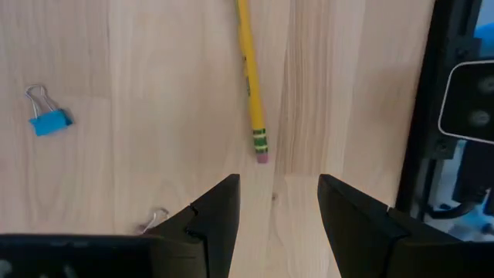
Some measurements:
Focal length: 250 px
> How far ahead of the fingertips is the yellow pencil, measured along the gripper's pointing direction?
It's 1.7 inches.
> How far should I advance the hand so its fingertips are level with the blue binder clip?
About 0.9 inches.
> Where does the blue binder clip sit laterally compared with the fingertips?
Close to 4.3 inches to the left.
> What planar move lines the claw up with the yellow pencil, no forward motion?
Shift it 0.3 inches to the left and 1.0 inches up.
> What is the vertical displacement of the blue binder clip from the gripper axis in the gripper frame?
0.9 inches up in the wrist view.
